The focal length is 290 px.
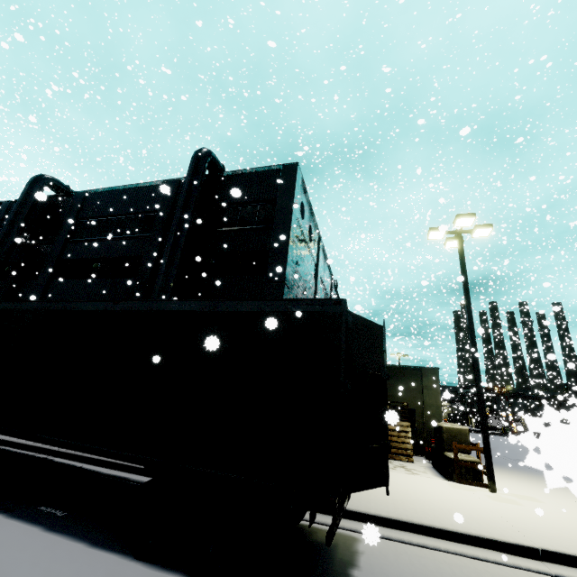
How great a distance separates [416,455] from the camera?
16609 mm

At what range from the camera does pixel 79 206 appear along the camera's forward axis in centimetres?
2070

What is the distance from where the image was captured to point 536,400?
73.6 m

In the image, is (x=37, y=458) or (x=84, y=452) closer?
(x=84, y=452)

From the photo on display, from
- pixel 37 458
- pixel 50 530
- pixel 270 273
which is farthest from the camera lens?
pixel 270 273

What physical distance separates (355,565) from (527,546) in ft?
11.6

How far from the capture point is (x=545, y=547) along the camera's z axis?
5391mm

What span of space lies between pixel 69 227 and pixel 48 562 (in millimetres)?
21587

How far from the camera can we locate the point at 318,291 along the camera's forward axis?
22.8 metres

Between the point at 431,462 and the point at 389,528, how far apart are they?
11.3 metres

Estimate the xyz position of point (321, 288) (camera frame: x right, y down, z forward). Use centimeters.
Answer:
(296, -4, 2597)

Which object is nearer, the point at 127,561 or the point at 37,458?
the point at 127,561

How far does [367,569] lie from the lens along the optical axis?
4.57 meters

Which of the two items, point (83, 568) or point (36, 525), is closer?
point (83, 568)

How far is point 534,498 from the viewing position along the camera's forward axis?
30.0 ft

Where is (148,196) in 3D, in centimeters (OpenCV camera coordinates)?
(-944, -622, 1942)

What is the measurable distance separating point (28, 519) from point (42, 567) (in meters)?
1.78

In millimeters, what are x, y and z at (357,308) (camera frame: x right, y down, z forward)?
(1896, 558, 7930)

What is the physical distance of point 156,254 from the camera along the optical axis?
50.5 ft

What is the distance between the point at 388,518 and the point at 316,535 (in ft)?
5.51

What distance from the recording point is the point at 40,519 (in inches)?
199

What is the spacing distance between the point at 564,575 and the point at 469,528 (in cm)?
140

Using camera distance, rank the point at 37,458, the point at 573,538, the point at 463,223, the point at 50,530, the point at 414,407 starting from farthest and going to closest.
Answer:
the point at 414,407 → the point at 463,223 → the point at 37,458 → the point at 573,538 → the point at 50,530
